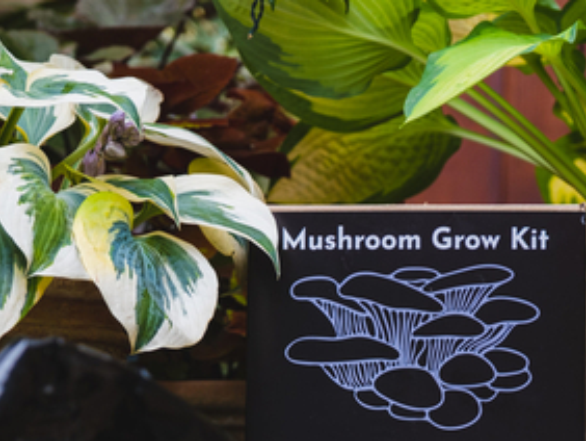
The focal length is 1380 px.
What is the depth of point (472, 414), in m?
0.733
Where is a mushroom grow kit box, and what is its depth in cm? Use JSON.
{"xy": [422, 414], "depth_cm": 73.4}
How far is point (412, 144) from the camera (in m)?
0.913
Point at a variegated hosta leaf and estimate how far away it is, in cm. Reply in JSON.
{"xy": [71, 88], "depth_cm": 72.1}
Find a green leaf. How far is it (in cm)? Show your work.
Pixel: (366, 163)
Edges: (273, 188), (458, 144)
Apparent size = sqrt((458 - 273)^2 + (188 - 144)^2) = 190 px
Actual size: about 12.6 cm
Depth = focal length * actual size / apparent size = 1380 * 12.6 / 190 = 91.5 cm
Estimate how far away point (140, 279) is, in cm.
69.3
